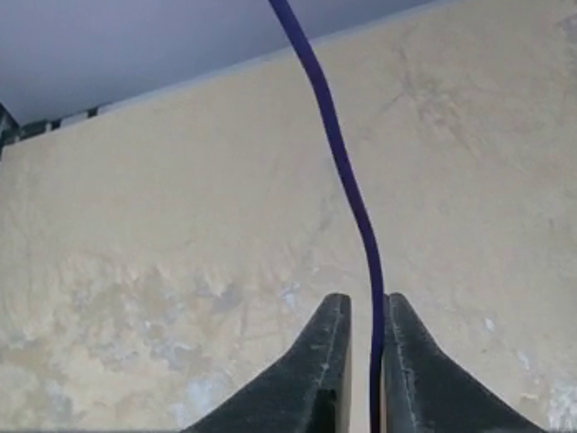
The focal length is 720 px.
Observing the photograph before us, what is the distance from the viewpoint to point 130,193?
1.480 ft

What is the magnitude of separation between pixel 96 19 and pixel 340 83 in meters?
0.186

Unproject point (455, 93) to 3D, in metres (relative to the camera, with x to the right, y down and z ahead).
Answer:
(0.096, -0.070, 0.406)

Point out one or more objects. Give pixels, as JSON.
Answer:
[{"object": "purple cable", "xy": [310, 72]}]

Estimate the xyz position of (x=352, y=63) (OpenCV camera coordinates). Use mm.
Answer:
(41, -96, 455)

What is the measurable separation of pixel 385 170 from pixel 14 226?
0.782 feet

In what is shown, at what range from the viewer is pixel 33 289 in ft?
1.400

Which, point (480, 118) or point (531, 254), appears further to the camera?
point (480, 118)

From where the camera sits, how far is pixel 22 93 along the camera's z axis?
0.564m

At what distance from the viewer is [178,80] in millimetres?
556

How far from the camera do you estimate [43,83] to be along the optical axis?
557 millimetres

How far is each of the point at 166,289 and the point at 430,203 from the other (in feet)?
0.481

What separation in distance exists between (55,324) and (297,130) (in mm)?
173

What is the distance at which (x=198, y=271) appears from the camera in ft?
1.284

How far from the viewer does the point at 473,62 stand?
0.416 meters

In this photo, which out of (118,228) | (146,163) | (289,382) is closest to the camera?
(289,382)

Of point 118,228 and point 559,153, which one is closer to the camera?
point 559,153

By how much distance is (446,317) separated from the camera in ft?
1.049
